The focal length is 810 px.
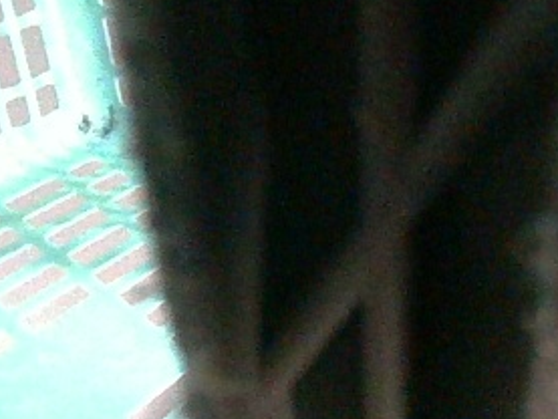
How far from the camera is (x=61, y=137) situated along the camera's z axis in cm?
34.1

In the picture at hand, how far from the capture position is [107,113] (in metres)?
0.344

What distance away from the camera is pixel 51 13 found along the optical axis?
0.322 metres

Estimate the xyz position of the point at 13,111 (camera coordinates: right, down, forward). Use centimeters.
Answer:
(-10.3, -3.9, 32.9)

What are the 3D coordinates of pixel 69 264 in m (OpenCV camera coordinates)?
(-0.072, 0.019, 0.294)

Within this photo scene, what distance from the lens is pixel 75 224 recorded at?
311 mm

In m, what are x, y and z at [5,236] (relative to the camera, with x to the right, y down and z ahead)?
(-0.098, 0.009, 0.309)

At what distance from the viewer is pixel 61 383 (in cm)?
24.9

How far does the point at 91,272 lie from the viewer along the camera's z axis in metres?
0.289

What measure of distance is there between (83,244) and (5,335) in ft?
0.151

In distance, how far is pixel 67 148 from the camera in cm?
34.3

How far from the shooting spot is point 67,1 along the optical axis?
12.63 inches

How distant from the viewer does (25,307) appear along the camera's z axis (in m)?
0.277
